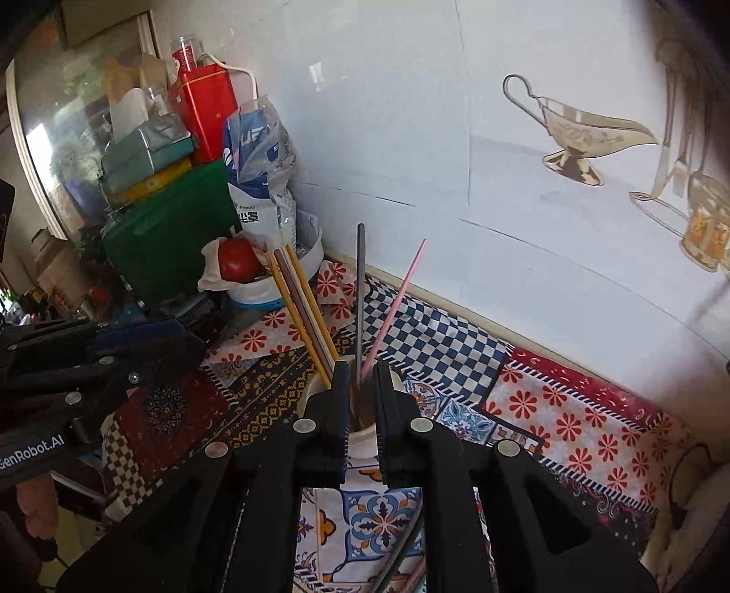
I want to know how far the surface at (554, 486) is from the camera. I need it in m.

Roughly 0.047 metres.

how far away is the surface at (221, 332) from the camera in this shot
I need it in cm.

Close to 42.6 centimetres.

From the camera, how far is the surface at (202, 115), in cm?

About 36.5 centimetres.

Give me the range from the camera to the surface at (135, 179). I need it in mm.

Its depth is about 376 millimetres.

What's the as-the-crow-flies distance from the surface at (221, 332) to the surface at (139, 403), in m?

My estimate is 0.225 metres.

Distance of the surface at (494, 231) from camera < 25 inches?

Yes

